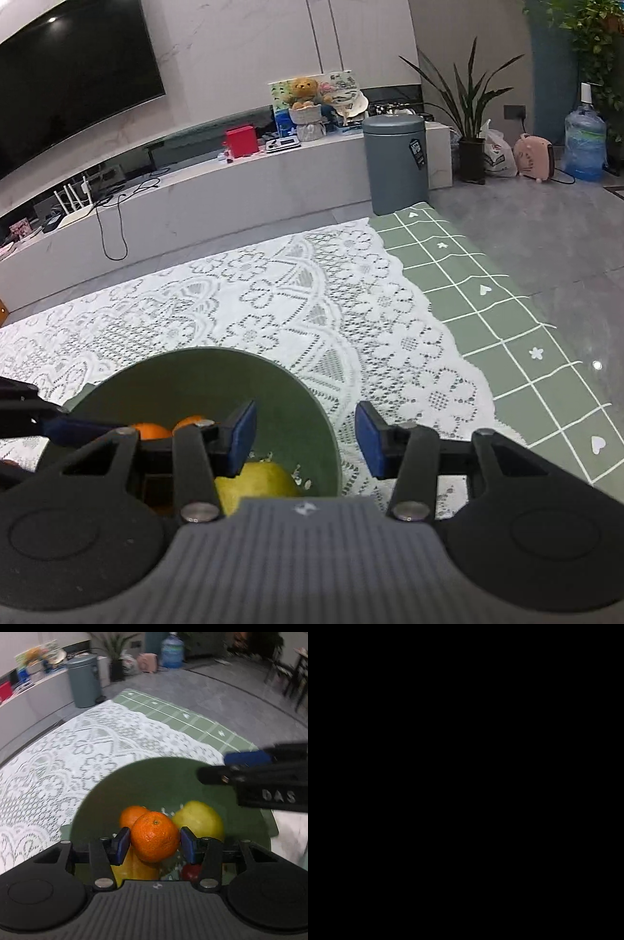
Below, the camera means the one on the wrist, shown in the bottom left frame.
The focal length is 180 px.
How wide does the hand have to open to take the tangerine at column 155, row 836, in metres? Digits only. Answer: 0.041
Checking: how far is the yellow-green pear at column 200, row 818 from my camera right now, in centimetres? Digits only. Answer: 18.7
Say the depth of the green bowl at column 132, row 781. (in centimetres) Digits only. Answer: 21.4
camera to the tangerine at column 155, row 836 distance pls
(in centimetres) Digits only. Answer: 13.7
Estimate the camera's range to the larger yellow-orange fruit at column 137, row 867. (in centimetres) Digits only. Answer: 15.8
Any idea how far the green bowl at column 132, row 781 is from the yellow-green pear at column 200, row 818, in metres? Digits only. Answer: 0.090
